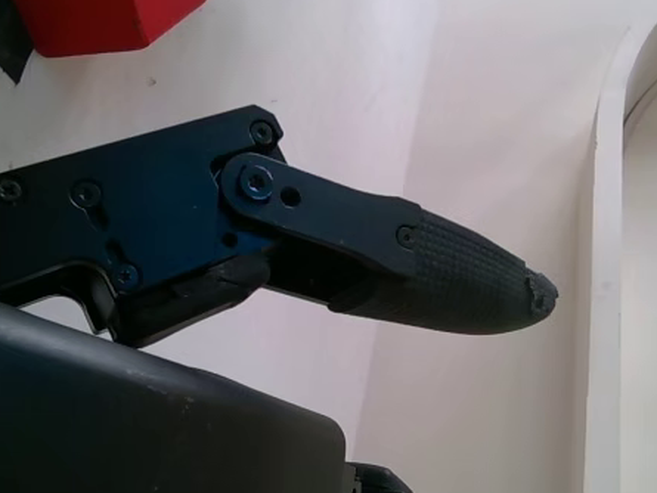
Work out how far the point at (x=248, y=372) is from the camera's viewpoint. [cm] Approx. 38.8 cm
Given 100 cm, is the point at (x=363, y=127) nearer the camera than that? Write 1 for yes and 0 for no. 1
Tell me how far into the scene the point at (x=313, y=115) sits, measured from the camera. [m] Approx. 0.466 m
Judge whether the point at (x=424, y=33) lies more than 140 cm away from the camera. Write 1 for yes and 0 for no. 0
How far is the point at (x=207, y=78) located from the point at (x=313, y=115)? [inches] Approx. 6.4 in
